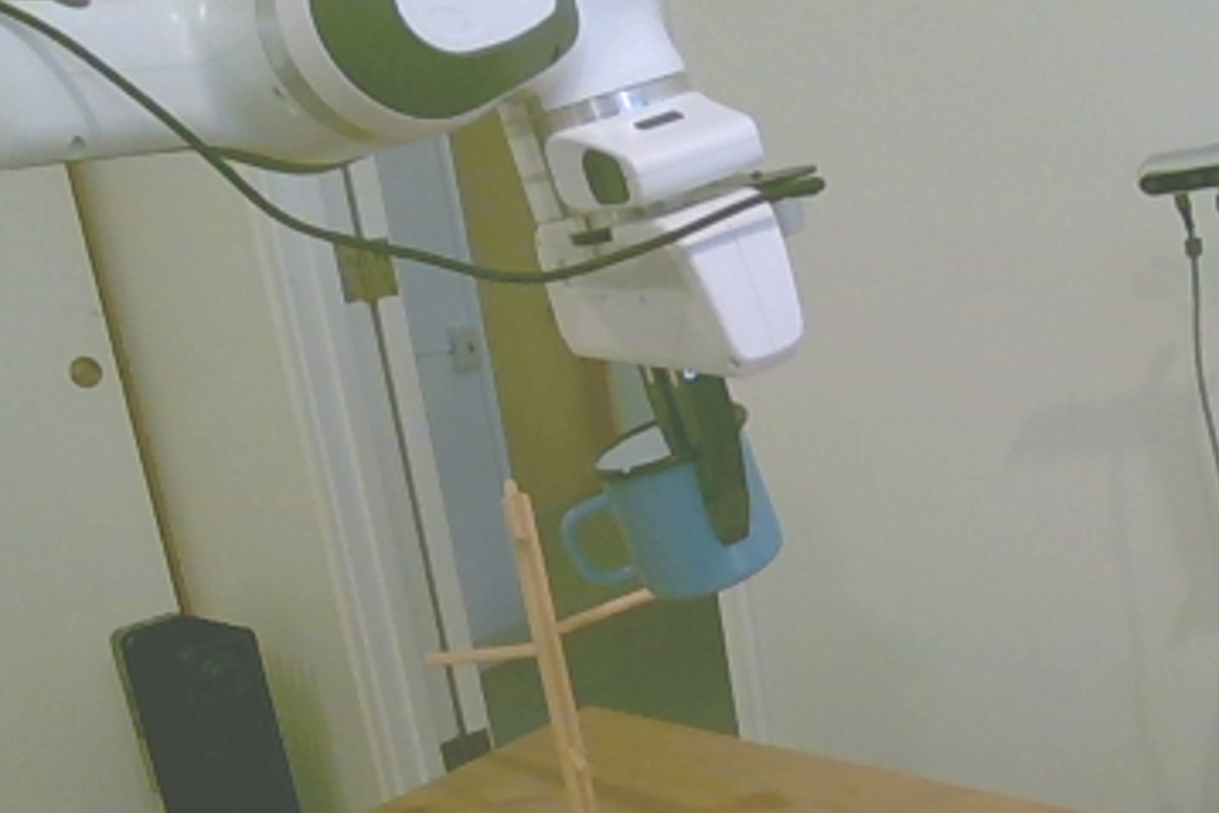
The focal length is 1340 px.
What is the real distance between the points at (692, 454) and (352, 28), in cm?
24.9
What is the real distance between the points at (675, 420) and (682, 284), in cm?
10.0
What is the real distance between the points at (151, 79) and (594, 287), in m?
0.209
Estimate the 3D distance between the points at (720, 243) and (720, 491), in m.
0.152
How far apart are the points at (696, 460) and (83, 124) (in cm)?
29.6
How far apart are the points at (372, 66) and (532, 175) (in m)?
0.106
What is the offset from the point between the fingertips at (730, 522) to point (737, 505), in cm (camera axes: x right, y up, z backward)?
0.4, 0.8, 1.0
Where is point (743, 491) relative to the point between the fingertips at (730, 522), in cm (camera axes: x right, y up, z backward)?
0.7, 1.5, 1.1
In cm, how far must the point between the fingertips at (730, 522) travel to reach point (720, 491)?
2.5
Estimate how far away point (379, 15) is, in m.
0.494
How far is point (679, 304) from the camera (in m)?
0.589
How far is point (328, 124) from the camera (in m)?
0.544
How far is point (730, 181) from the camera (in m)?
0.570
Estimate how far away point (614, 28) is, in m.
0.572
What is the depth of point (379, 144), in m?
0.561
